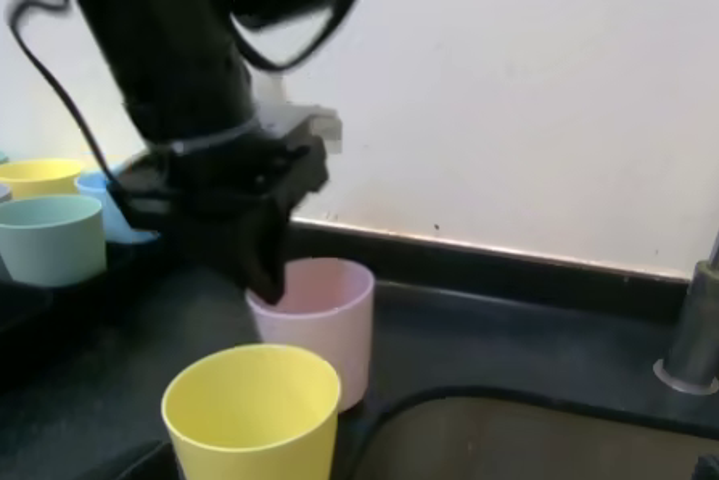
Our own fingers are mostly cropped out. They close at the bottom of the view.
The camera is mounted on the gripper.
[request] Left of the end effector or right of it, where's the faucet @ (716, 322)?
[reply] right
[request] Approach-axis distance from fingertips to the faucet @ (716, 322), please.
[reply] about 25.2 centimeters
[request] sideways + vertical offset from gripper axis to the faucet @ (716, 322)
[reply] right: 19.5 centimeters, then down: 12.2 centimeters
